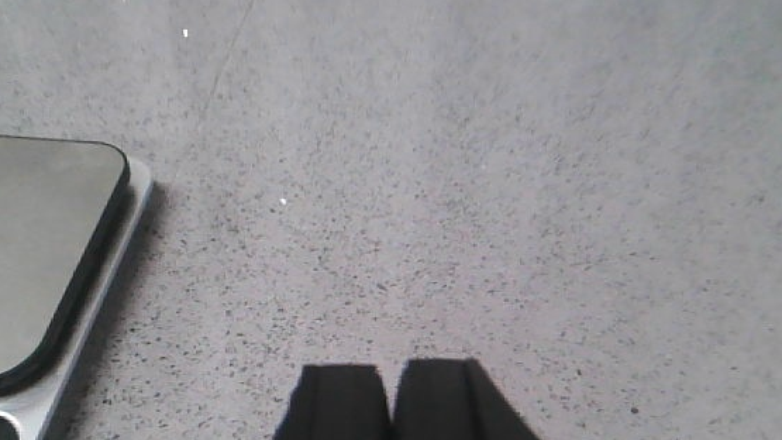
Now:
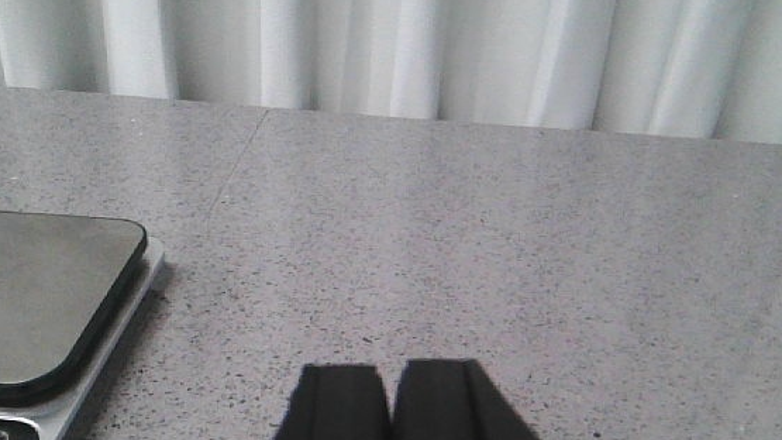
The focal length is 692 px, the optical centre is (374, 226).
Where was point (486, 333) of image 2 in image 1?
[516, 276]
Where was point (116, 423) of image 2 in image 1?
[107, 399]
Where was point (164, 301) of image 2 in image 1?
[156, 235]
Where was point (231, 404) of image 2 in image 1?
[232, 372]
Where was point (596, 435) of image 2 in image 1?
[634, 410]
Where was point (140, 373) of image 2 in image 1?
[131, 332]
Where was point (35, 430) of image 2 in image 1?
[14, 427]
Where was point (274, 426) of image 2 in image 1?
[277, 402]
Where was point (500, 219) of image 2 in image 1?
[538, 115]
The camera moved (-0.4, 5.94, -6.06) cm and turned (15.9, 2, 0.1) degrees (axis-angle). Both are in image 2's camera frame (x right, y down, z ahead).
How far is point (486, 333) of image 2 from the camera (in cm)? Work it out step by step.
Same point in image 1: (516, 276)
Lens distortion: small
Without the rotation = (516, 276) rotated by (-15.9, -2, -0.1) degrees = (499, 477)
Shift in y = 477 - 333 = 144 px
Pixels from centre = 477 - 226 = 251 px
Depth = (focal length · move down - pixels from centre · move ahead) / shift = (692 · 5.94 - 251 · (-6.06)) / 144 = (4110.48 - (-1521.06)) / 144 = 5631.54 / 144 = 39.1 cm
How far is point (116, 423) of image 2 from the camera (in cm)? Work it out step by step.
Same point in image 1: (107, 399)
Lens distortion: small
Without the rotation = (107, 399) rotated by (-15.9, -2, -0.1) degrees = (45, 630)
Shift in y = 630 - 423 = 207 px
Pixels from centre = 630 - 226 = 404 px
Depth = (focal length · move down - pixels from centre · move ahead) / shift = (692 · 5.94 - 404 · (-6.06)) / 207 = (4110.48 - (-2448.24)) / 207 = 6558.72 / 207 = 31.7 cm
